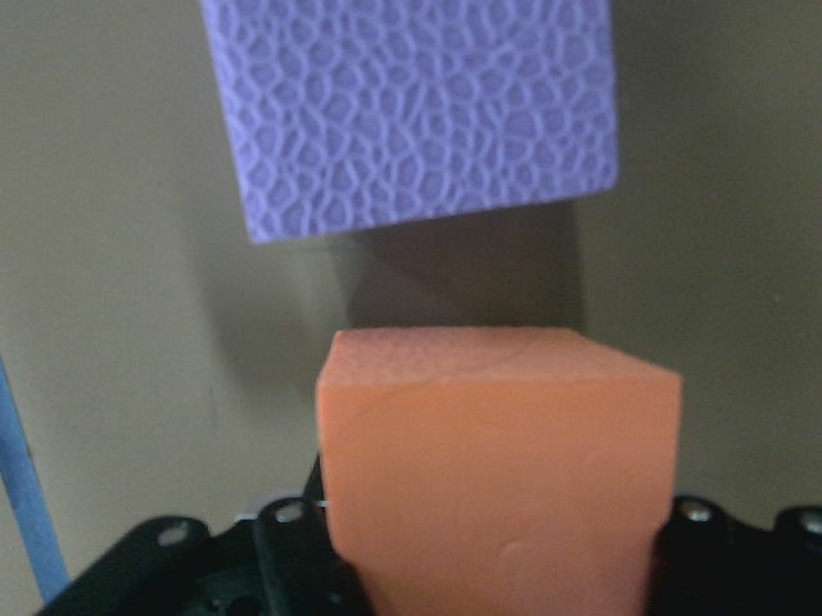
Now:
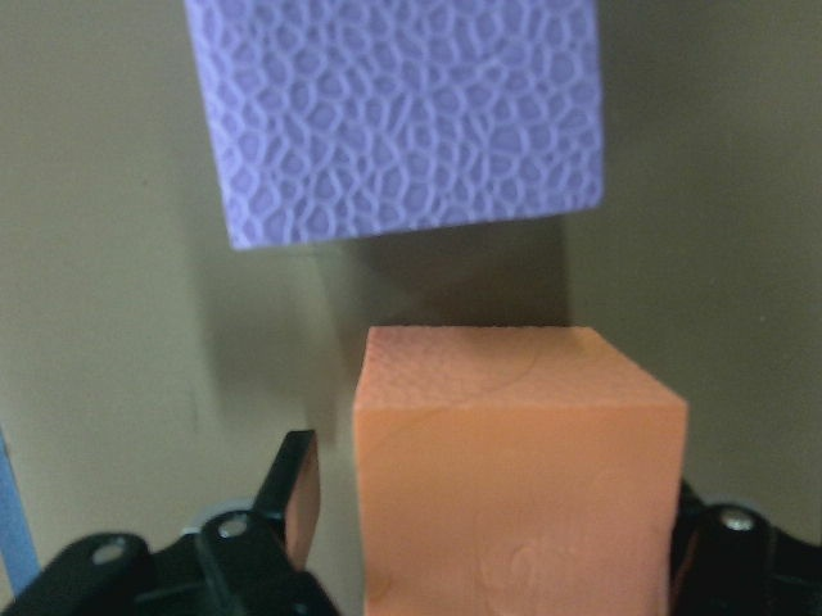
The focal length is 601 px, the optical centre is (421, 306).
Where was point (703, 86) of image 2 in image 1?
[712, 69]
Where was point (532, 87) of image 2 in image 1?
[545, 71]
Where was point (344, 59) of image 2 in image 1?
[359, 50]
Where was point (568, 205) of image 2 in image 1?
[583, 189]
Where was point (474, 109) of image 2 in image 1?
[488, 96]
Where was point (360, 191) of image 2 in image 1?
[376, 181]
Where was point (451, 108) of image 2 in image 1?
[465, 95]
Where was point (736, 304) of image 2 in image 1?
[751, 288]
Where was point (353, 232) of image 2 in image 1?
[370, 223]
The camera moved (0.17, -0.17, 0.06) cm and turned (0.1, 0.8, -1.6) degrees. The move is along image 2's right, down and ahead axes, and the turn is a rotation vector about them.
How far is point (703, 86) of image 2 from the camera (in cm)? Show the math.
Same point in image 1: (712, 69)
Lens distortion: small
Corrected for the turn = (712, 69) rotated by (-0.1, -0.8, 1.6) degrees = (708, 80)
Parallax in y = 80 - 86 = -6 px, too small to triangulate
Depth ≈ 15.1 cm
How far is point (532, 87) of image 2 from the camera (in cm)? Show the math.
Same point in image 1: (545, 71)
Lens distortion: small
Corrected for the turn = (545, 71) rotated by (-0.1, -0.8, 1.6) degrees = (543, 76)
Parallax in x = 543 - 532 = 11 px
Pixels from centre = 543 - 421 = 122 px
Depth = (focal length * move right - pixels from centre * move ahead) / parallax = (601 * 0.17 - 122 * 0.06) / 11 = (102.17 - 7.32) / 11 = 94.85 / 11 = 8.6 cm
